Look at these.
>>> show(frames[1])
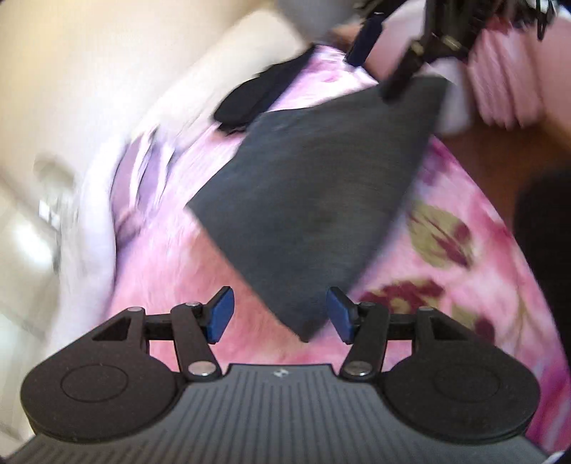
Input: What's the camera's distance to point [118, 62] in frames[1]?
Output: About 85.1 cm.
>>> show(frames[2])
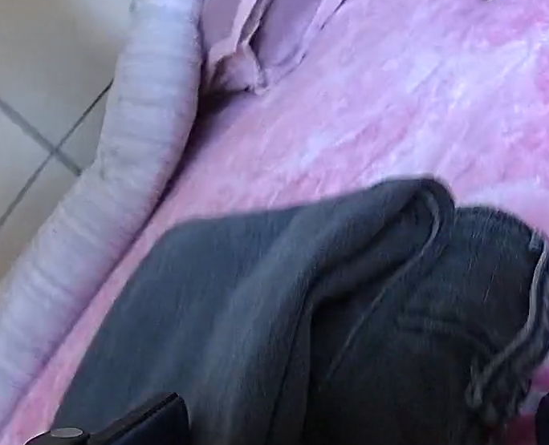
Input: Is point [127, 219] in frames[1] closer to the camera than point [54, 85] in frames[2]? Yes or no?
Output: Yes.
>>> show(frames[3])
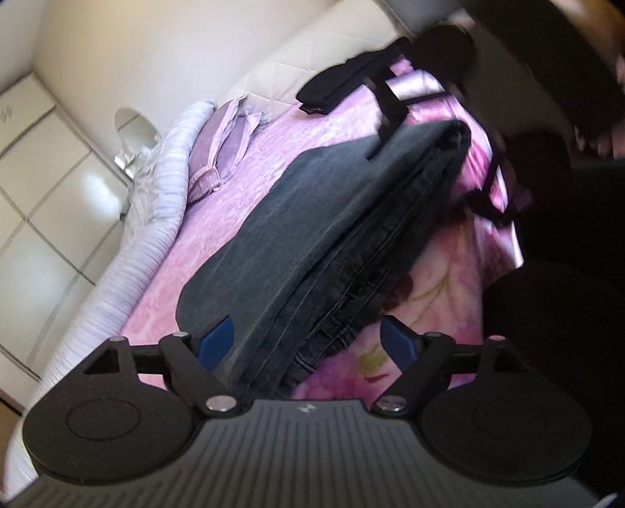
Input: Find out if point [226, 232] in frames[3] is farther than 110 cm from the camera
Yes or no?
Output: No.
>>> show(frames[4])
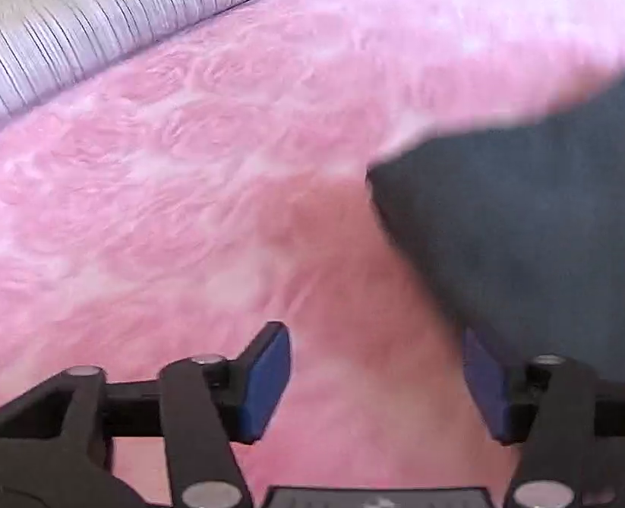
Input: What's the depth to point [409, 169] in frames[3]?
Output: About 22.0 cm.
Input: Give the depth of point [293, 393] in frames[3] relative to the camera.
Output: About 20.0 cm.
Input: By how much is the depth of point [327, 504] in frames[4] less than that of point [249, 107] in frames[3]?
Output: 106.4 cm.
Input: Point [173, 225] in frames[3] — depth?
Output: About 92.1 cm.
